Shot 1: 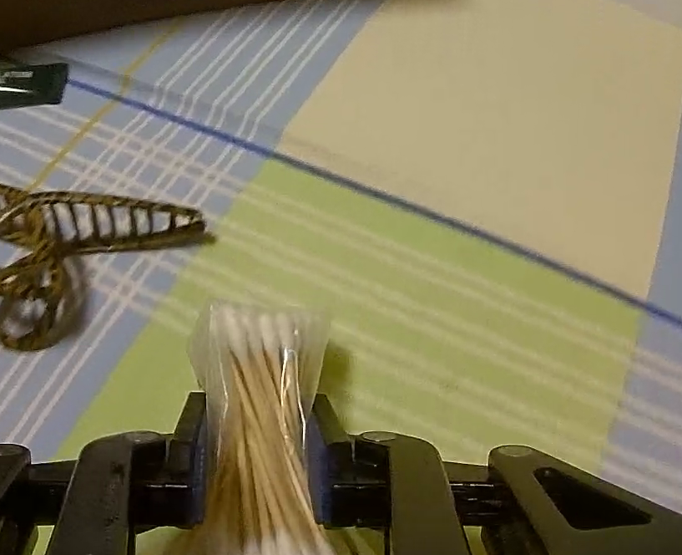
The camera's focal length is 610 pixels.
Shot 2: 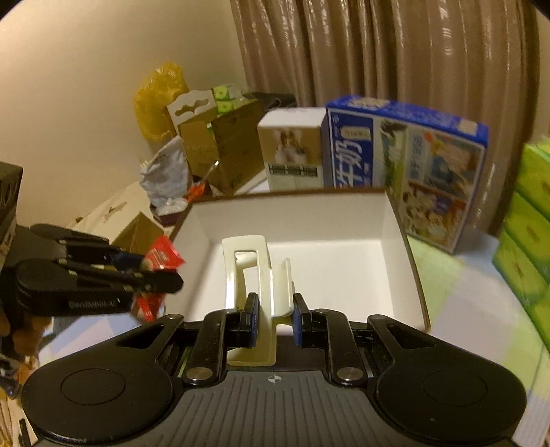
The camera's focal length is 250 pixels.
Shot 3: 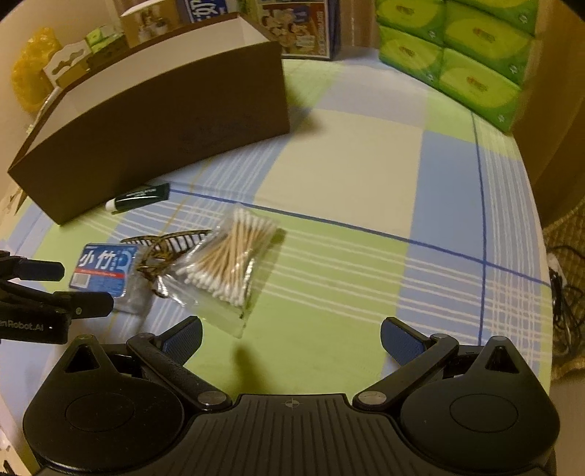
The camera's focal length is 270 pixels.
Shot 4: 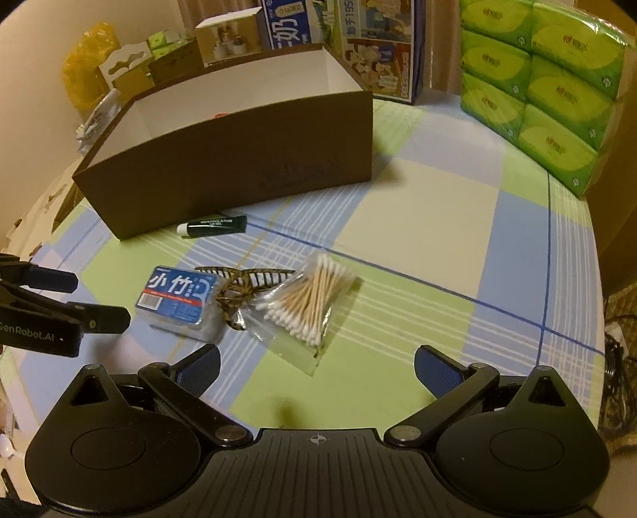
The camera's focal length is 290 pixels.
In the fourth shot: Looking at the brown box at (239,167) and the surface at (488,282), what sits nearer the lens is the surface at (488,282).
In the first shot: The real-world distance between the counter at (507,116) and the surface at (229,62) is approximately 0.117 m.
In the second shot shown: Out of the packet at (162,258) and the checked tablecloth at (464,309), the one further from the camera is the checked tablecloth.
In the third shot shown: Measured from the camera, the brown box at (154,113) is 0.218 m away.
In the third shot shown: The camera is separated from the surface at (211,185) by 0.270 m.
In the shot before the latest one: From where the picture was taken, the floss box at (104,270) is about 0.196 m away.
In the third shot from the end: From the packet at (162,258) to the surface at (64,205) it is 1.636 m.
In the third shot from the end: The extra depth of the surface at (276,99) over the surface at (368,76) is 0.307 m.
